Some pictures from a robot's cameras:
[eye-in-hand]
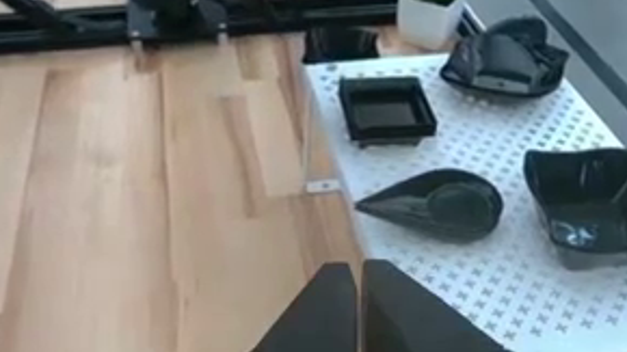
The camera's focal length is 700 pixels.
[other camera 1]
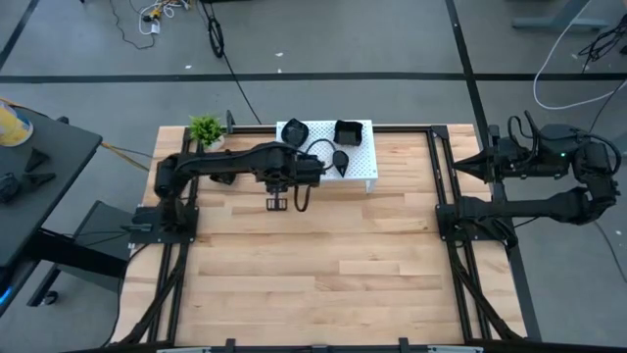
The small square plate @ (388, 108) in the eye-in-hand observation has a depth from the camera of 0.54 meters.
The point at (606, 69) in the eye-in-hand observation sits 2.51 meters from the camera.
